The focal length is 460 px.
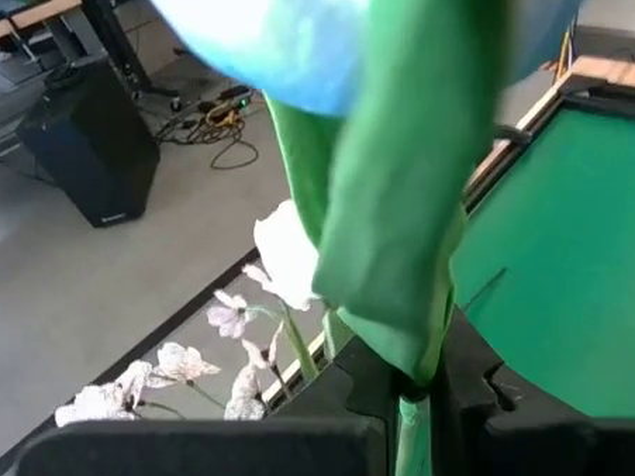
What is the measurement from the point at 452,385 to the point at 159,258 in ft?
6.890

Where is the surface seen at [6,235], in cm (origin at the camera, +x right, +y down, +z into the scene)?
(-157.4, -0.9, 246.9)

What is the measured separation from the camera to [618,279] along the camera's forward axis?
0.467m

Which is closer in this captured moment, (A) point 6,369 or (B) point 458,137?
(B) point 458,137

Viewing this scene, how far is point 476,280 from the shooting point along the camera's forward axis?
1.695 feet

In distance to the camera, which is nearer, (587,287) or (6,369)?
(587,287)

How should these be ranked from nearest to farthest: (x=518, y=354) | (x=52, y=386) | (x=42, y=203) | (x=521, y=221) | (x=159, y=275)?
(x=518, y=354) → (x=521, y=221) → (x=52, y=386) → (x=159, y=275) → (x=42, y=203)

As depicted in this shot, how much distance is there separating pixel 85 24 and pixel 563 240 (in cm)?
264.9

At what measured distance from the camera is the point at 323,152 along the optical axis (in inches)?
2.73

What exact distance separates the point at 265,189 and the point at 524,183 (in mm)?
1691

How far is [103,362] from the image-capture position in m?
1.701

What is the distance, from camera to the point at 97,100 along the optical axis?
84.89 inches

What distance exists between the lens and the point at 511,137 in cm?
64.9

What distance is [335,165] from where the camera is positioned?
0.064m

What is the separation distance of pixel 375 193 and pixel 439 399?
0.035 meters

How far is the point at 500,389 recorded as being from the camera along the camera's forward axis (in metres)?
0.063

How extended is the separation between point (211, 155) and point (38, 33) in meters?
1.007

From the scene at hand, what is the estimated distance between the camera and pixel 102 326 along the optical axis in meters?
1.839

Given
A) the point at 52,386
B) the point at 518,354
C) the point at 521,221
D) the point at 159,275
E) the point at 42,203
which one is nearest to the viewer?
the point at 518,354

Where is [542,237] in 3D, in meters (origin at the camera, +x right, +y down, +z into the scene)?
(0.278, -0.001, 0.536)

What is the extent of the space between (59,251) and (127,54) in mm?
1429

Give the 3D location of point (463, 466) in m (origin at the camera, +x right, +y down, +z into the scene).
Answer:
(0.020, 0.032, 0.061)

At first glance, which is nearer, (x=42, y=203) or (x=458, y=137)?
(x=458, y=137)
